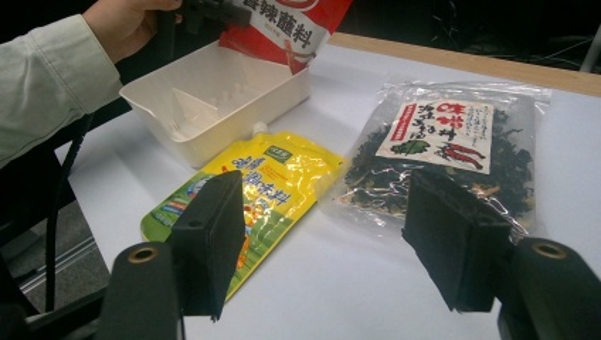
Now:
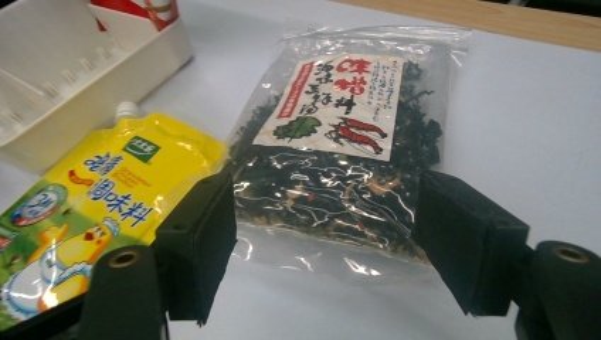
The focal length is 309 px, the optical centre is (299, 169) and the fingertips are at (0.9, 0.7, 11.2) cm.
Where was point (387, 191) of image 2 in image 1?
[489, 195]
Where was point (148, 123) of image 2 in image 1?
[280, 138]
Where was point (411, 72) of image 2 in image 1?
[499, 117]
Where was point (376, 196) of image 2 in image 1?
[480, 197]
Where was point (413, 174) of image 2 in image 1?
[510, 185]
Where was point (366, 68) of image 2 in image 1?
[462, 110]
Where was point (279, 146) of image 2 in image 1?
[398, 158]
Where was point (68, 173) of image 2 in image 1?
[221, 168]
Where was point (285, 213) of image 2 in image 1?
[404, 205]
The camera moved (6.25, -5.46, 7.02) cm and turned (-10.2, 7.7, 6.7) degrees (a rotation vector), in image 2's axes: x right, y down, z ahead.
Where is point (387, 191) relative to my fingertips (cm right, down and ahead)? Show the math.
In image 1: (489, 195)
Lens distortion: small
Corrected for the turn = (489, 195) rotated by (10.2, -7.7, -6.7) degrees = (435, 121)
Disparity in y = 121 - 191 = -70 px
Pixels from centre = 121 - 169 = -48 px
Depth = (focal length * move down - pixels from centre * move ahead) / disparity = (309 * (-5.46) - (-48) * 7.02) / (-70) = (-1687.14 - (-336.96)) / (-70) = -1350.18 / (-70) = 19.3 cm
Right of the camera = (x - centre x) * depth / focal length = (387 - 299) * 19.3 / 309 = 5.5 cm
Down from the camera = (y - centre y) * depth / focal length = (191 - 169) * 19.3 / 309 = 1.4 cm
Offset = (right, down, depth) - fingertips = (5.5, 1.4, 19.3) - (0.9, 0.7, 11.2) = (4.6, 0.7, 8.1) cm
Would closing now pinch that exact spot? no
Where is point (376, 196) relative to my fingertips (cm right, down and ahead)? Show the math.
In image 1: (480, 197)
Lens distortion: small
Corrected for the turn = (480, 197) rotated by (10.2, -7.7, -6.7) degrees = (428, 124)
Disparity in y = 124 - 196 = -72 px
Pixels from centre = 124 - 169 = -45 px
Depth = (focal length * move down - pixels from centre * move ahead) / disparity = (309 * (-5.46) - (-45) * 7.02) / (-72) = (-1687.14 - (-315.9)) / (-72) = -1371.24 / (-72) = 19.0 cm
Right of the camera = (x - centre x) * depth / focal length = (376 - 299) * 19.0 / 309 = 4.7 cm
Down from the camera = (y - centre y) * depth / focal length = (196 - 169) * 19.0 / 309 = 1.7 cm
Offset = (right, down, depth) - fingertips = (4.7, 1.7, 19.0) - (0.9, 0.7, 11.2) = (3.8, 1.0, 7.8) cm
Would closing now pinch that exact spot? no
